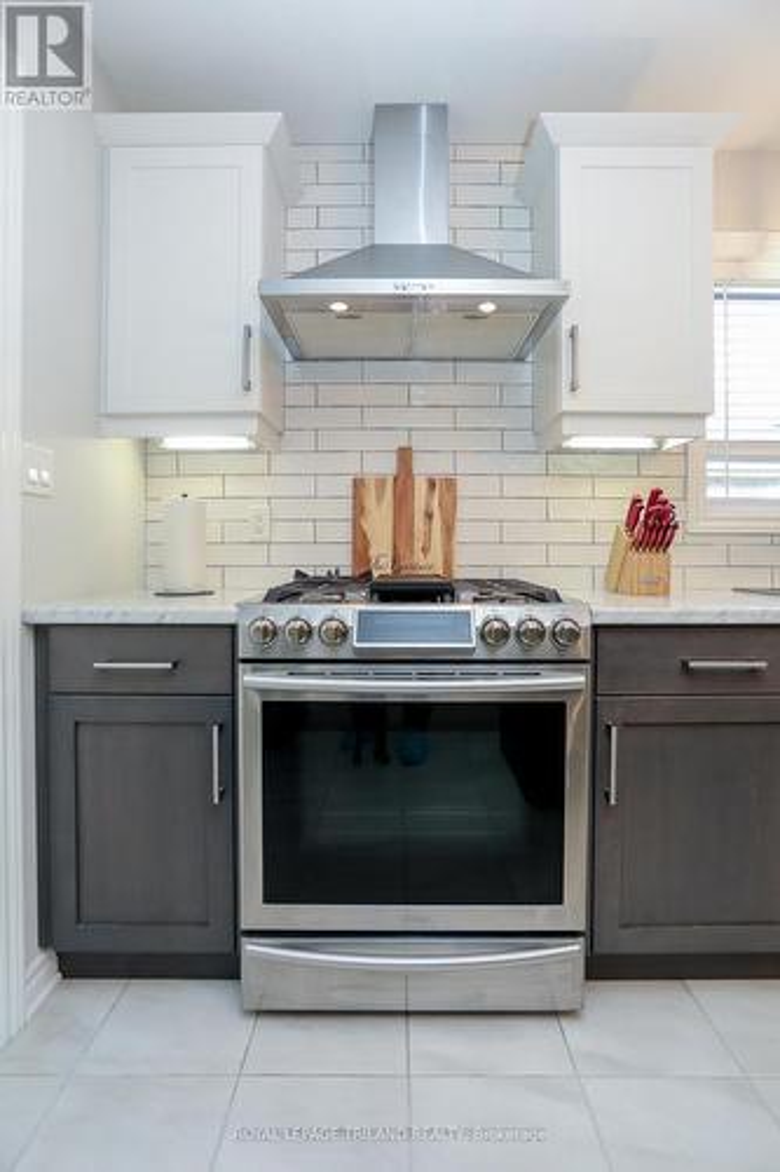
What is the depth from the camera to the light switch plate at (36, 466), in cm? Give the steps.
Opposite edges: (37, 444), (37, 496)
Real size across the line of sight: about 12.3 cm
Size in pixels = 496 - 444 = 52 px
Focal length: about 830 px
Depth = focal length * real size / size in pixels = 830 * 12.3 / 52 = 196.3 cm
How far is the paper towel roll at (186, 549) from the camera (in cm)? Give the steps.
Opposite edges: (182, 494), (183, 593)
Real size across the line of sight: about 29.9 cm
Size in pixels = sqrt((183 - 182)^2 + (593 - 494)^2) = 99 px
Depth = focal length * real size / size in pixels = 830 * 29.9 / 99 = 250.7 cm
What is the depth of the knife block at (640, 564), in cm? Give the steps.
Opposite edges: (620, 526), (620, 596)
Real size across the line of sight: about 21.1 cm
Size in pixels = 596 - 526 = 70 px
Depth = focal length * real size / size in pixels = 830 * 21.1 / 70 = 250.2 cm
